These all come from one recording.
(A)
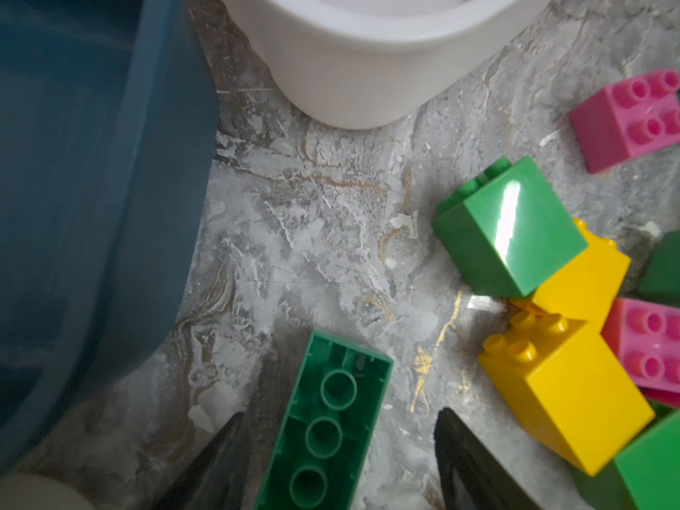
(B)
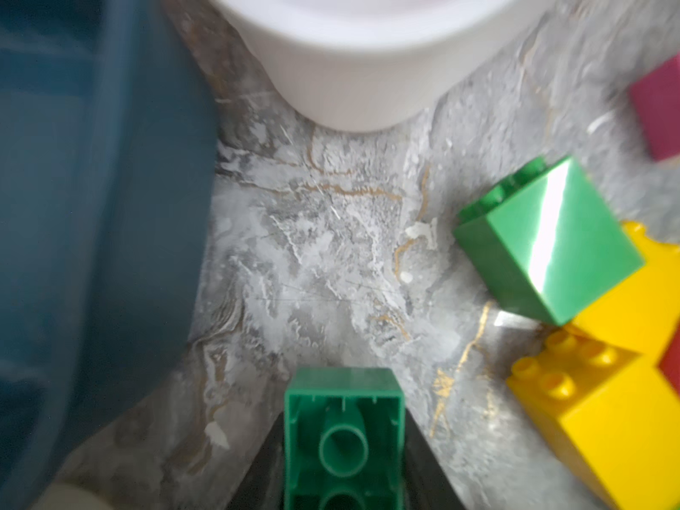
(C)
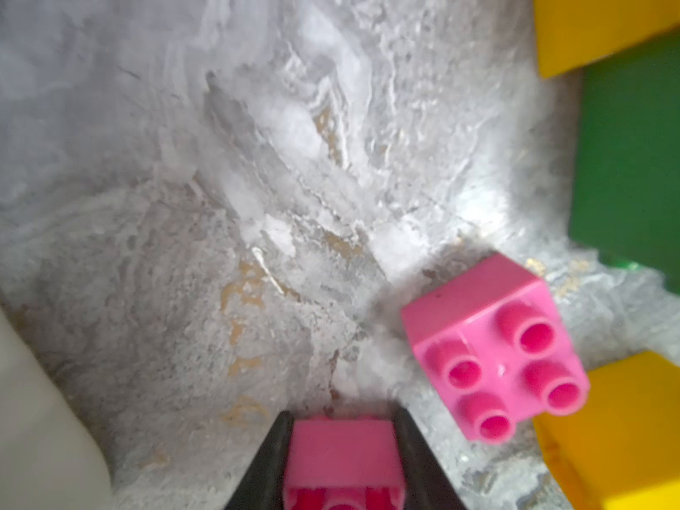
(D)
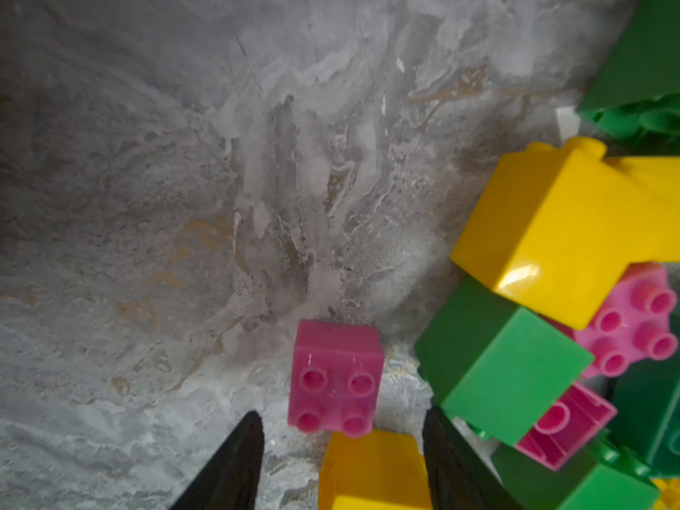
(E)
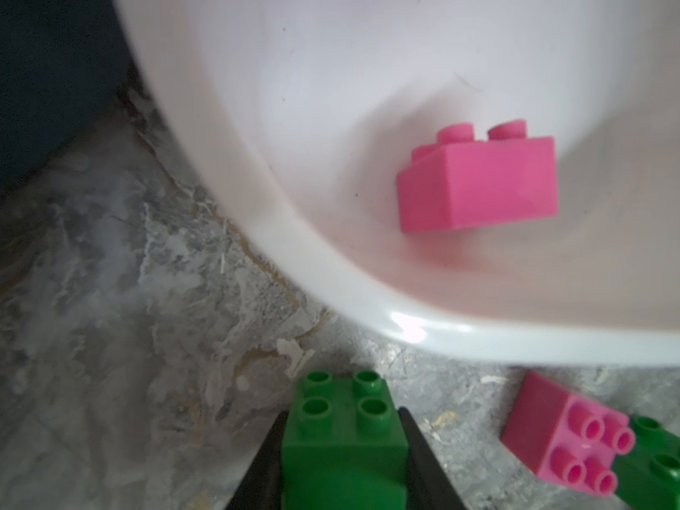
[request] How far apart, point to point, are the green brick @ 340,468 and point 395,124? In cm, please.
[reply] approximately 9.5 cm
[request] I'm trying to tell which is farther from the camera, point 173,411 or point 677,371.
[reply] point 677,371
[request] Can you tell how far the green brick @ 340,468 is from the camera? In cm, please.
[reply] approximately 7.0 cm
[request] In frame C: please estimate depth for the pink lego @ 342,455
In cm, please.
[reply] approximately 7.7 cm
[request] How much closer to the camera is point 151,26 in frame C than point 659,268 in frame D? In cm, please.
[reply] 2.7 cm
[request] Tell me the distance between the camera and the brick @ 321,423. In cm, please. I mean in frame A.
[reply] approximately 10.5 cm
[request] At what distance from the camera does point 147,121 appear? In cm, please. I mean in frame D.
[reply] approximately 9.4 cm
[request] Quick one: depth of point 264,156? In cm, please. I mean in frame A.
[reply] approximately 13.0 cm
